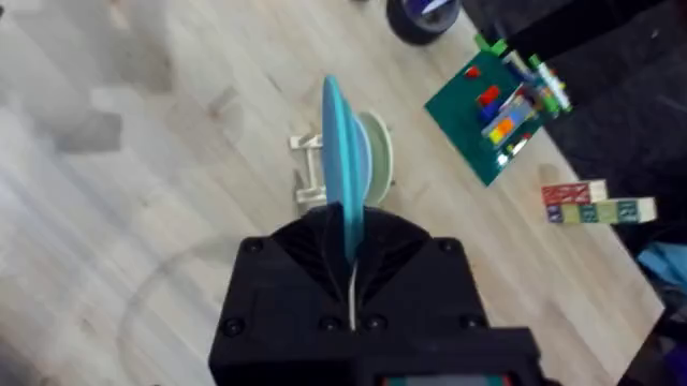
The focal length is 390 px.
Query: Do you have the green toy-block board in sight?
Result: yes
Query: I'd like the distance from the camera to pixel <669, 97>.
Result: 198.0 cm.
